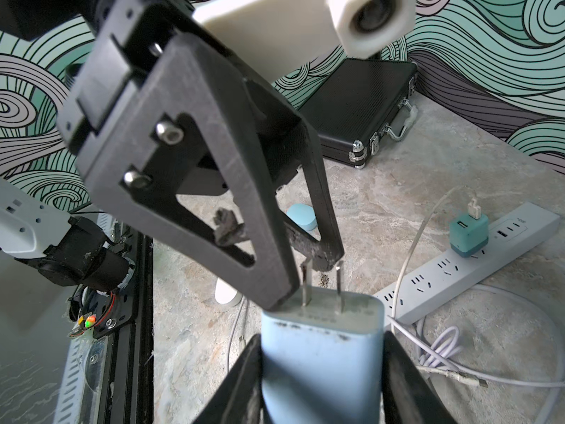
**Question:** Quick check: width of the teal adapter near x=468, y=234?
**Answer:** 49 millimeters

**Question:** closer one? the light blue charger plug near x=321, y=367 / the teal adapter near x=468, y=234
**Answer:** The light blue charger plug

